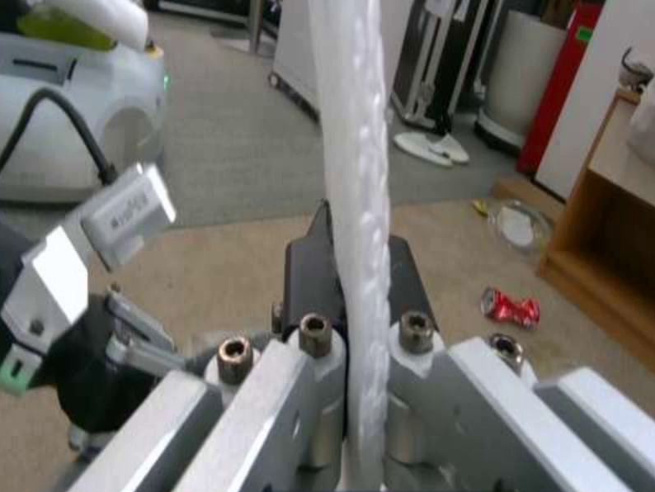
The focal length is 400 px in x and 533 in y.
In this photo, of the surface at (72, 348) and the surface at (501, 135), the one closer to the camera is the surface at (72, 348).
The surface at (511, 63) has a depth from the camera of 2.01 m.
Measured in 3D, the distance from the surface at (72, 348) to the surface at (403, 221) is 1.17 m.
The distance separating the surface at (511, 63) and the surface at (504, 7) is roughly 0.39 m.
